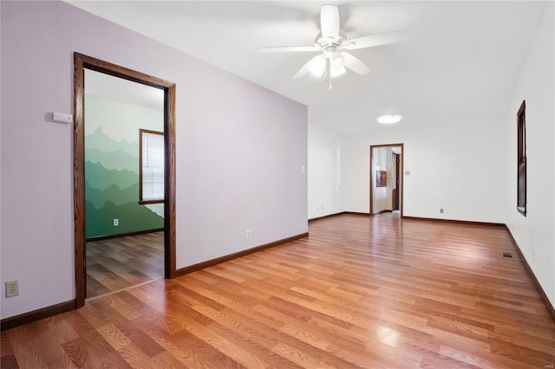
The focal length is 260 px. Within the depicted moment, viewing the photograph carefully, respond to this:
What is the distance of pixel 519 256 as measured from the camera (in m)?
3.62

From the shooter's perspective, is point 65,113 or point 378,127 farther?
point 378,127

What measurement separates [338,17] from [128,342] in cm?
291

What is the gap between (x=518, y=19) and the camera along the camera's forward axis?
2338 mm

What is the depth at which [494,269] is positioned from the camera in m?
3.12

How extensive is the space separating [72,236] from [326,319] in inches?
87.1

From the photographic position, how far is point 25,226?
6.51ft

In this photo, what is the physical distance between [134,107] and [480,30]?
5433 millimetres

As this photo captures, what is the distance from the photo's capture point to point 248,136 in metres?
3.85

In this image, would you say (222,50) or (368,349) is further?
(222,50)

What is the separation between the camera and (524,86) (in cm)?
334

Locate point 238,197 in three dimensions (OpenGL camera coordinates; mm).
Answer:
(-557, -190, -3691)

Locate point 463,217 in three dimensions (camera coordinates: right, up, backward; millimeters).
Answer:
(4645, -834, -6535)

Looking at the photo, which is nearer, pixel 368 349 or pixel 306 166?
pixel 368 349

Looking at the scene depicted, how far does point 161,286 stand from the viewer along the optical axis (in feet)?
8.89

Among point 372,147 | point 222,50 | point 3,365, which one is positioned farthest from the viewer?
point 372,147

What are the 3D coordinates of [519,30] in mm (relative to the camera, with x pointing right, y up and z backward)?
(2318, 1477, -2512)

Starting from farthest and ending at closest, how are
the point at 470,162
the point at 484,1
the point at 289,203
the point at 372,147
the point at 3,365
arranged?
the point at 372,147 → the point at 470,162 → the point at 289,203 → the point at 484,1 → the point at 3,365

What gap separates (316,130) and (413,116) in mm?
2380

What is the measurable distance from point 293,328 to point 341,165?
23.3 ft

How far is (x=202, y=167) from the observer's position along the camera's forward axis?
322 centimetres

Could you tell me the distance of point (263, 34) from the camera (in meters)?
2.60

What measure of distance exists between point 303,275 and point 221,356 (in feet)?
5.04
